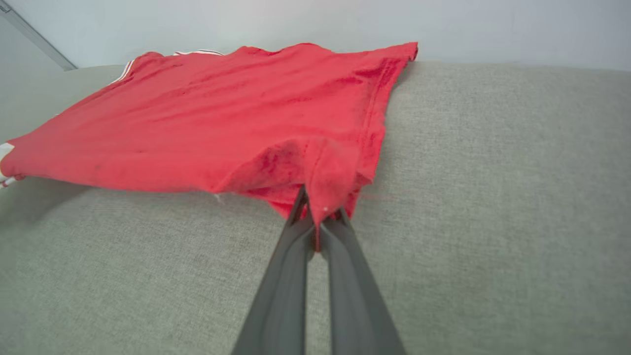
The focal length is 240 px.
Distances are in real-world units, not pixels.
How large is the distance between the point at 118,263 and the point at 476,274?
0.25m

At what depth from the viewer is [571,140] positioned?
179 mm

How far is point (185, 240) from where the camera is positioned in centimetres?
18.2

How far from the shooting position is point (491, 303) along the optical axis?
0.13 meters

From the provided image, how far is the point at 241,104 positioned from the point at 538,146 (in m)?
0.26

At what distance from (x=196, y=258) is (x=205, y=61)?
0.32m

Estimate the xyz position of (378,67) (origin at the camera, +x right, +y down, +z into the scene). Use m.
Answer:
(0.067, -0.111, 0.248)

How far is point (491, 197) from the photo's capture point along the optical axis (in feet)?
0.54

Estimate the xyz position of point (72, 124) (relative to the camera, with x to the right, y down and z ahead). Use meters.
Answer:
(-0.293, -0.062, 0.281)

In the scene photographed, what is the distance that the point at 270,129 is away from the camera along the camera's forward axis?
0.21m

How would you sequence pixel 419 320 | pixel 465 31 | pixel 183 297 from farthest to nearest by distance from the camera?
pixel 465 31 > pixel 183 297 > pixel 419 320

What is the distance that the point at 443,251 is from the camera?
5.89 inches

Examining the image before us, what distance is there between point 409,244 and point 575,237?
0.10 m

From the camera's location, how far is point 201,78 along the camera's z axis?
0.987ft

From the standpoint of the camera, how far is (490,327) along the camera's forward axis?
0.13 metres

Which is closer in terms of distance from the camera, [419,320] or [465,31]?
[419,320]

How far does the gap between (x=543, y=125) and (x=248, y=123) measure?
0.26 m

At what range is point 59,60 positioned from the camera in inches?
29.75

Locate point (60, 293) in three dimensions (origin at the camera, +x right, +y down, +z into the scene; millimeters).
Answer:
(-202, 94, 180)

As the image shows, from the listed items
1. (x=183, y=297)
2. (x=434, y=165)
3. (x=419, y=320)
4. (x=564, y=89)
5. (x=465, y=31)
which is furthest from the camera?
(x=465, y=31)

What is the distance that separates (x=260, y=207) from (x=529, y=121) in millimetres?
232

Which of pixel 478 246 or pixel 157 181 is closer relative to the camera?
pixel 478 246
